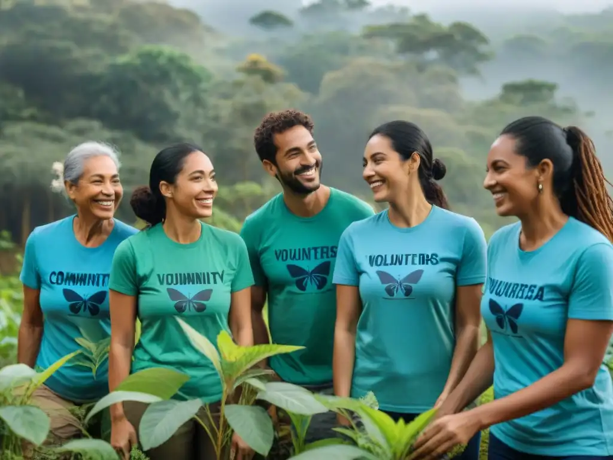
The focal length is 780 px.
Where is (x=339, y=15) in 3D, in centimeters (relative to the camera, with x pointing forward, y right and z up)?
(1700, 73, 468)

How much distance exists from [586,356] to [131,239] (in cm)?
149

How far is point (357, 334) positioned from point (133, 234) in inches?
39.0

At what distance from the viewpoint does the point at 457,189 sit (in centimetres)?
1513

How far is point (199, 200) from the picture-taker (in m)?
2.63

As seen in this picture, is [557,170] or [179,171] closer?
[557,170]

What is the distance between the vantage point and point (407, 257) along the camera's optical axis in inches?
95.4

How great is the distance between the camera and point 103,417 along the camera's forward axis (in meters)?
2.61

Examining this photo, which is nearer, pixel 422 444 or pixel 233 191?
pixel 422 444

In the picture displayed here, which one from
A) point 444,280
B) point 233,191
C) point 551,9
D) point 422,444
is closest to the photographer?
point 422,444

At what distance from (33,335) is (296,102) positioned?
1268 centimetres

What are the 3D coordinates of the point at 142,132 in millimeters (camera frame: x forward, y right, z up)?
(14000, -2953, 1748)

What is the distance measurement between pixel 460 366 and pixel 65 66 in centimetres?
1323

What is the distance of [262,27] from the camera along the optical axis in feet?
52.9

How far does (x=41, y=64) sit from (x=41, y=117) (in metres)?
1.07

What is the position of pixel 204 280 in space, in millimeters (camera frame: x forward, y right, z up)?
(2566, -336, -165)

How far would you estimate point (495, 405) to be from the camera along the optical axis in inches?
78.4

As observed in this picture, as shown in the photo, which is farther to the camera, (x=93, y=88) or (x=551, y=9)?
(x=551, y=9)

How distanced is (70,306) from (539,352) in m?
1.69

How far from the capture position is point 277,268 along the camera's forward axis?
2.86m

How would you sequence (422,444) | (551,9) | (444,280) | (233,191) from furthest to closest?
1. (551,9)
2. (233,191)
3. (444,280)
4. (422,444)

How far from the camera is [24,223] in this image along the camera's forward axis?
12.8 m

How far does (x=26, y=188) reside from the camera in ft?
42.2
